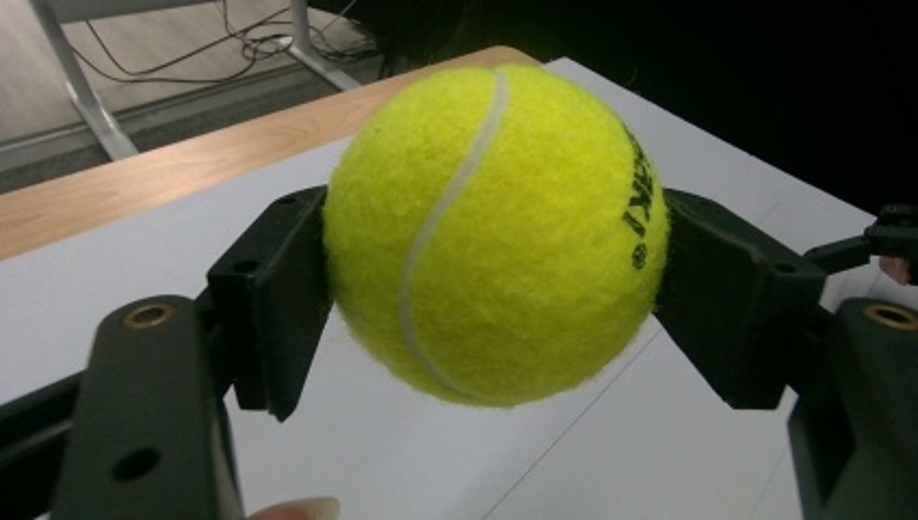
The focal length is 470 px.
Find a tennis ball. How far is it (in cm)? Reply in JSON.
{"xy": [499, 222], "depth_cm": 7.7}
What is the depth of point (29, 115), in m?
1.494
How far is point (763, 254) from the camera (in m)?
0.079
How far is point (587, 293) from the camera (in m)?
0.081
